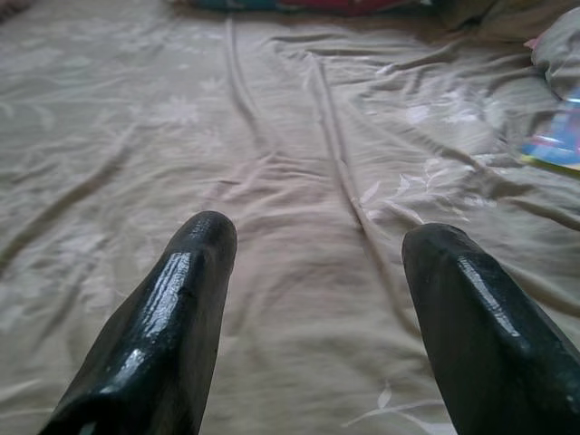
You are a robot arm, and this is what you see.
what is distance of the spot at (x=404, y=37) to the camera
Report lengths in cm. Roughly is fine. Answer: 80
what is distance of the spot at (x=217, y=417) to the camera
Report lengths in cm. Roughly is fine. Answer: 28
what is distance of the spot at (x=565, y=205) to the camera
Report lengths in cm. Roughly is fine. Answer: 42
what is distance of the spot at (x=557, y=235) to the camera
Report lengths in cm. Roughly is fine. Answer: 40
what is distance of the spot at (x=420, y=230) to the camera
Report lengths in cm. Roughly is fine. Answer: 10
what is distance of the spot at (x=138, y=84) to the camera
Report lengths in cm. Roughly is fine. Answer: 68
